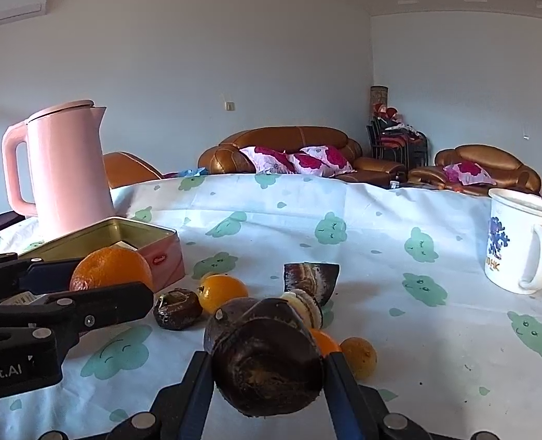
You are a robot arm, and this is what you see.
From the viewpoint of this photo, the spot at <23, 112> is 70.9 inches away.
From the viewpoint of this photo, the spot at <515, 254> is 10.1 inches away.
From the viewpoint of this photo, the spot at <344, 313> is 9.7 inches away.
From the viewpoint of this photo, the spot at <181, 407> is 2.9 inches away.
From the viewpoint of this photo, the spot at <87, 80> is 82.5 inches away.
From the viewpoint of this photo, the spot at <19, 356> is 2.7 inches away.
